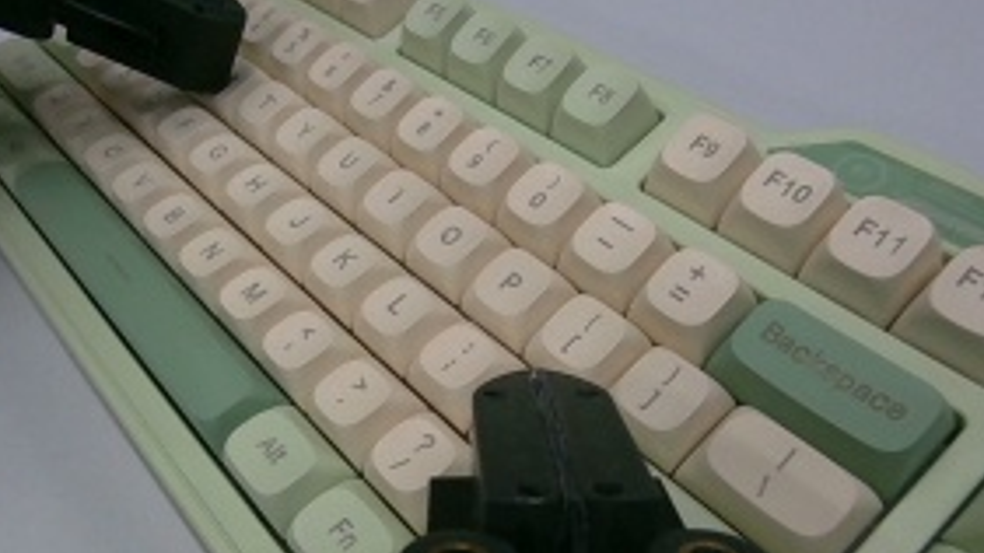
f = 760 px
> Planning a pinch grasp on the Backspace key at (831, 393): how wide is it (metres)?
About 0.02 m, judging by the image.
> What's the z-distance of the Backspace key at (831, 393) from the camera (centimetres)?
Approximately 12 cm.
